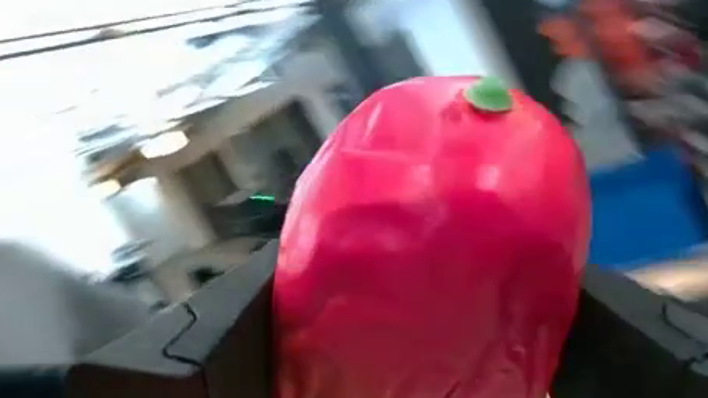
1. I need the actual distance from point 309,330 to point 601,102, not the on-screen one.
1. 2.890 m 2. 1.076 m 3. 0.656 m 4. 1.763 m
1. 2.890 m
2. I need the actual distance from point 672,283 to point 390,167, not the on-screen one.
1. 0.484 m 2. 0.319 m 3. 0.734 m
3. 0.734 m
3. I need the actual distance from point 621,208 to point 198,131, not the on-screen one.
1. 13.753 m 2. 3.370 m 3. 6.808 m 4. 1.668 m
2. 3.370 m
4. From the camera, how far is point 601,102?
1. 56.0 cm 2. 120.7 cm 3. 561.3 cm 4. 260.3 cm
4. 260.3 cm
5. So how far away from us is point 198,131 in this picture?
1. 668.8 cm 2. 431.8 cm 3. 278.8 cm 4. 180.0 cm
2. 431.8 cm
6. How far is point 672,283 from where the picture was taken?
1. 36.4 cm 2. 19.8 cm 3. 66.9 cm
3. 66.9 cm
